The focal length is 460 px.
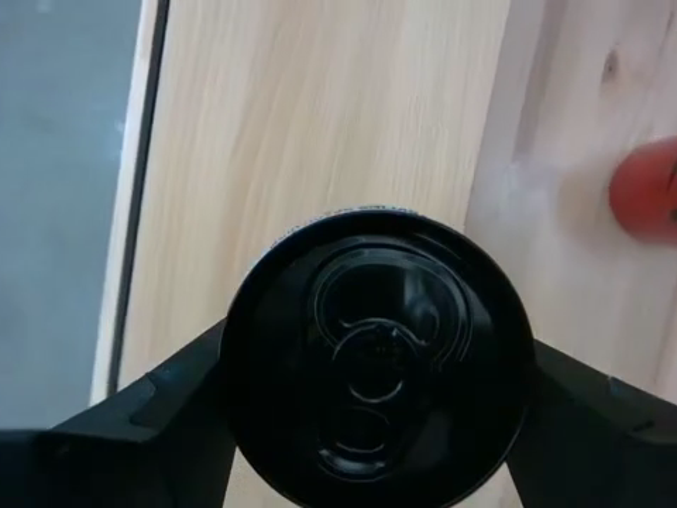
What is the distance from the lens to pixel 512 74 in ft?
0.98

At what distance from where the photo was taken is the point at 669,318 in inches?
11.95

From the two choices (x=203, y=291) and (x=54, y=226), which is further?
(x=54, y=226)

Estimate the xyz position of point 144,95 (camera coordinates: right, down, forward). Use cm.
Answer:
(-12.3, -10.1, 28.5)

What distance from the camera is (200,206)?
0.918ft

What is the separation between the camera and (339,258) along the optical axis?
0.269ft

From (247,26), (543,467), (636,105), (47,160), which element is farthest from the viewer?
(47,160)

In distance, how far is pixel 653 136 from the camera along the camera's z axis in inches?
11.66

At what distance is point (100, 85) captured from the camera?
116.3cm

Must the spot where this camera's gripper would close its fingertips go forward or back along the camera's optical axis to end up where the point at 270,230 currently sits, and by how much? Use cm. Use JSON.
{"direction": "forward", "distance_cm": 16.7}

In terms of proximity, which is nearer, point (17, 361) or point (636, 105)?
point (636, 105)

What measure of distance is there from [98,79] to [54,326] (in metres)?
0.68

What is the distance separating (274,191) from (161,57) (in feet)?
0.36

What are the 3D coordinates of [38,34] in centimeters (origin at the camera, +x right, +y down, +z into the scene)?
(-79.1, -57.9, 116.9)

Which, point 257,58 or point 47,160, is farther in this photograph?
point 47,160

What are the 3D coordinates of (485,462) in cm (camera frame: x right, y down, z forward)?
(2.7, 3.8, 8.3)

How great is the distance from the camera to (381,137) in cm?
26.7

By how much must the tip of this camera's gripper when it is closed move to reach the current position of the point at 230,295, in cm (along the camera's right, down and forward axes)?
(-7.3, 0.6, 17.3)

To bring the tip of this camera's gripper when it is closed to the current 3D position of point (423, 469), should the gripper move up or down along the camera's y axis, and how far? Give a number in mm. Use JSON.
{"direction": "down", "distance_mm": 19}

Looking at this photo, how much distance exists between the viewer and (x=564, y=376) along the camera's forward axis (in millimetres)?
76

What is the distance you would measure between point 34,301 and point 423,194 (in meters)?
1.33

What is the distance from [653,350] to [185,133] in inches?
13.11

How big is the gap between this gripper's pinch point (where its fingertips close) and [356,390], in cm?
2.9

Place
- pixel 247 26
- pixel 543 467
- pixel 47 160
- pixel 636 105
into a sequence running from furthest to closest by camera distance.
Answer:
pixel 47 160 → pixel 636 105 → pixel 247 26 → pixel 543 467

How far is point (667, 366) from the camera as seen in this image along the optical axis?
306 mm

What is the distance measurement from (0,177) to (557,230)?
55.77 inches

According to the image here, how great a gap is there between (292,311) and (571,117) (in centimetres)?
28.6
